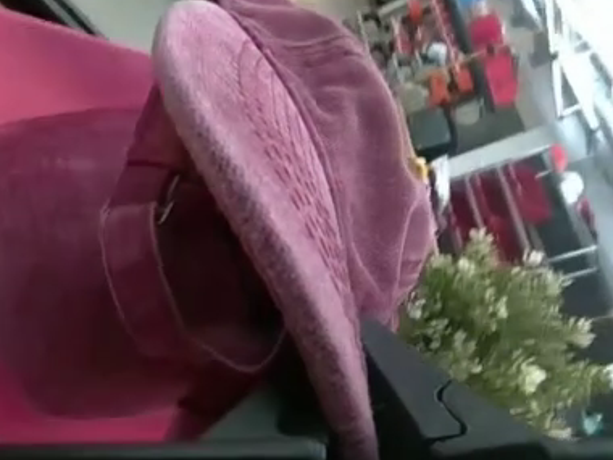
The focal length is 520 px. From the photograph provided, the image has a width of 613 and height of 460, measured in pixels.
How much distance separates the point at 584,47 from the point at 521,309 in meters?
5.460

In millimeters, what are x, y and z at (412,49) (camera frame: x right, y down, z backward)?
(612, -1047, -3086)

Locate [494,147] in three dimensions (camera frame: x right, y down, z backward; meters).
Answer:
(1.882, -0.822, -5.311)

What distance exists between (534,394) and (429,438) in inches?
11.98

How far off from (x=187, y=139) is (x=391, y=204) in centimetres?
6.0

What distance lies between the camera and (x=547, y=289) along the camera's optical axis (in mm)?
344

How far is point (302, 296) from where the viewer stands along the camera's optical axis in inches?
2.84

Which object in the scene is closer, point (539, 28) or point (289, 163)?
point (289, 163)

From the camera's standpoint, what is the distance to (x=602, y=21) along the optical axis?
455.2 centimetres

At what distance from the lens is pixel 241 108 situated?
0.283 feet

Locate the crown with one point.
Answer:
[362,138]

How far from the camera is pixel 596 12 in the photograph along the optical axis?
4583 mm

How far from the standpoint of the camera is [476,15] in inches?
120.39

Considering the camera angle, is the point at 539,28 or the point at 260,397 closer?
the point at 260,397

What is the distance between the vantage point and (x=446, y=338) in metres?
0.323

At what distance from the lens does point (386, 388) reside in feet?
0.246

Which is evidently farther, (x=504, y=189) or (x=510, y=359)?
(x=504, y=189)

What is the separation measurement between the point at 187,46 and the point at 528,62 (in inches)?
227.27
